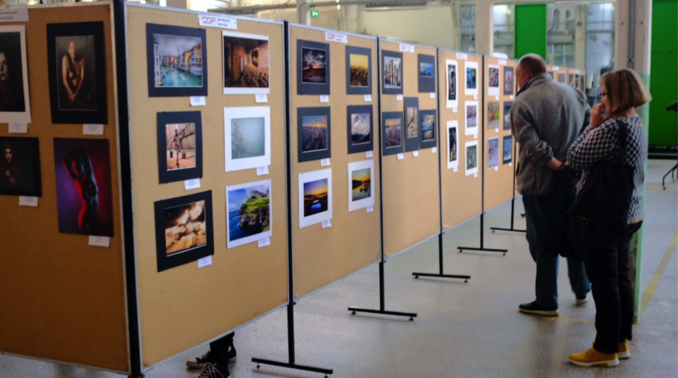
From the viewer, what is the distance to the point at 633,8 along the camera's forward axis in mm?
5031

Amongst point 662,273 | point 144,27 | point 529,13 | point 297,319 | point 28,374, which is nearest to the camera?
point 144,27

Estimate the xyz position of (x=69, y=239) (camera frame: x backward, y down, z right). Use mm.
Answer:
(-3016, 206, -1085)

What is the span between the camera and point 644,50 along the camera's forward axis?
4.97 meters

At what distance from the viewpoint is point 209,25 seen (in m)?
3.29

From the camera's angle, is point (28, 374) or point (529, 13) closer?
point (28, 374)

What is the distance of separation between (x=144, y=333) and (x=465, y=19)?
65.7ft

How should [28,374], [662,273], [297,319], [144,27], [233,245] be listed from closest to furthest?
[144,27] → [233,245] → [28,374] → [297,319] → [662,273]

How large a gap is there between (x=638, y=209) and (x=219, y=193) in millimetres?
2320

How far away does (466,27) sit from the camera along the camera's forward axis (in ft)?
71.5

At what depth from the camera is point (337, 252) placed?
4.57 metres

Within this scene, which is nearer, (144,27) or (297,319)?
(144,27)

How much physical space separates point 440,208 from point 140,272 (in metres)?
3.52

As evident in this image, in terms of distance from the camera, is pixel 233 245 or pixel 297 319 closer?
pixel 233 245

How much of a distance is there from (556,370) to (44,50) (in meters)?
3.19

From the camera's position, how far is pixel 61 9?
2.86 meters

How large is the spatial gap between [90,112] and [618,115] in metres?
2.77

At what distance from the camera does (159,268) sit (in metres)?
3.11

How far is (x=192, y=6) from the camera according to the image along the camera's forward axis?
18328 mm

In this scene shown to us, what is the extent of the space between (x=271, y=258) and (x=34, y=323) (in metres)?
1.23

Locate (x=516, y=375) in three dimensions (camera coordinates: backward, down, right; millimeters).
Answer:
(-4207, 1050, 997)

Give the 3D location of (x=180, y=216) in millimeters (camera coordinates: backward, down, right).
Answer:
(-3213, 117, -680)

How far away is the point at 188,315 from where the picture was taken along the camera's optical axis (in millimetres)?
3326
